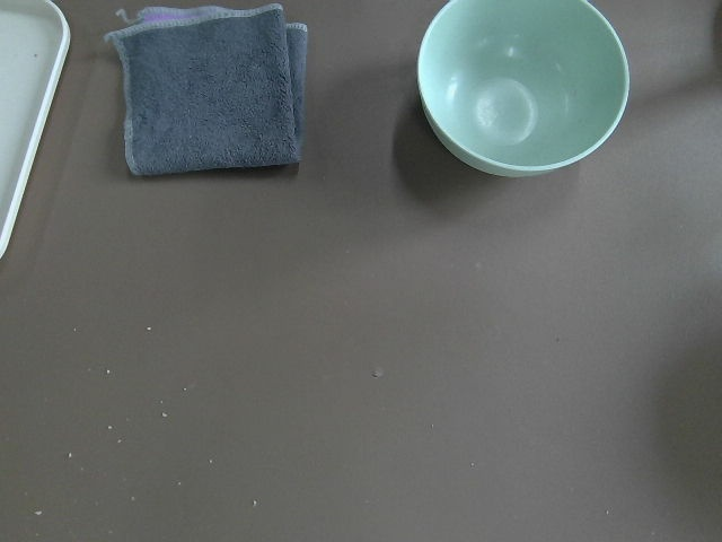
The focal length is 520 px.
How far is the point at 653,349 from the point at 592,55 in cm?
20.3

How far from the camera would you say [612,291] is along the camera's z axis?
0.36 m

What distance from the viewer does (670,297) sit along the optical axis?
362 mm

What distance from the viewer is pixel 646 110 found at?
38.7cm

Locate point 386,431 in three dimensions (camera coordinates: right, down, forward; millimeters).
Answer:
(16, 108, 347)

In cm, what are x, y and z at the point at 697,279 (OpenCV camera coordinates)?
(23.5, 0.7, 36.4)

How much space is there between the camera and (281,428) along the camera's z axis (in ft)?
1.14

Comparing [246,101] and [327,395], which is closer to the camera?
[327,395]

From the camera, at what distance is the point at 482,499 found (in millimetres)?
339

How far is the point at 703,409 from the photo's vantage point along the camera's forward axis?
1.144ft

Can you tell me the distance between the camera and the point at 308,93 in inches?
15.34

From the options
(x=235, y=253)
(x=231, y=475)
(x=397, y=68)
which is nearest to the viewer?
(x=231, y=475)

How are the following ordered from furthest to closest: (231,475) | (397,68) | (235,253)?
1. (397,68)
2. (235,253)
3. (231,475)

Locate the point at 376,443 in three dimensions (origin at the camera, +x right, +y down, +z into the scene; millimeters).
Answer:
(9, 115, 345)

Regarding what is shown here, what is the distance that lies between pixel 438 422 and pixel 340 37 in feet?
0.95

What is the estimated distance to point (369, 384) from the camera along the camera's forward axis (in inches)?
13.86

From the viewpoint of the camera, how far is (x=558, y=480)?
341mm

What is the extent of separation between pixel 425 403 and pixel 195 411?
15.4 cm

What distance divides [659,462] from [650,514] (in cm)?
3.3

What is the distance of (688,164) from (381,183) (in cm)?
22.4

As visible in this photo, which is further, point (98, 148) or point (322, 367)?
point (98, 148)

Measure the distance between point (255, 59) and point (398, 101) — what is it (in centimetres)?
11.0

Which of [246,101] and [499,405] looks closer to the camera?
[499,405]
